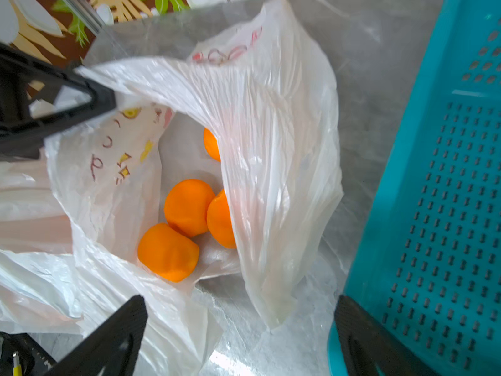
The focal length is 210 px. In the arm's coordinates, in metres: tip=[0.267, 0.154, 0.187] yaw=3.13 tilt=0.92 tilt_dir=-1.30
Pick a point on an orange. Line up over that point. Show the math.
Orange: pixel (189, 197)
Where the gripper would land: (291, 294)
Gap right in the picture ≈ -0.115 m
Gap up in the picture ≈ 0.106 m
Picture right, in the arm's axes = (cos(yaw), sin(yaw)) = (cos(3.13), sin(3.13)) = (-1.000, 0.012)
Picture up, in the arm's axes = (-sin(yaw), cos(yaw)) = (-0.012, -1.000)
Move = gap right × picture right + gap up × picture up = -0.115 × (-1.000, 0.012) + 0.106 × (-0.012, -1.000) = (0.114, -0.107) m
Target = tip + move = (0.267, 0.154) + (0.114, -0.107) = (0.381, 0.047) m
Length of the move = √(0.114² + (-0.107)²) = 0.156 m
Already lined up (within 0.02 m)? 0.156 ≥ 0.02, so no
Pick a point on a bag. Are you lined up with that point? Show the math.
Bag: pixel (254, 86)
Where the gripper would land: (291, 294)
Gap right in the picture ≈ 0.006 m, ignoring height (the point only appears left of the landing spot because of the viewpoint)
Gap up in the picture ≈ 0.130 m
Picture right, in the arm's axes = (cos(yaw), sin(yaw)) = (cos(3.13), sin(3.13)) = (-1.000, 0.012)
Picture up, in the arm's axes = (-sin(yaw), cos(yaw)) = (-0.012, -1.000)
Move = gap right × picture right + gap up × picture up = 0.006 × (-1.000, 0.012) + 0.130 × (-0.012, -1.000) = (-0.008, -0.130) m
Target = tip + move = (0.267, 0.154) + (-0.008, -0.130) = (0.259, 0.024) m
Length of the move = √((-0.008)² + (-0.130)²) = 0.130 m
Lined up (within 0.02 m)? 0.130 ≥ 0.02, so no
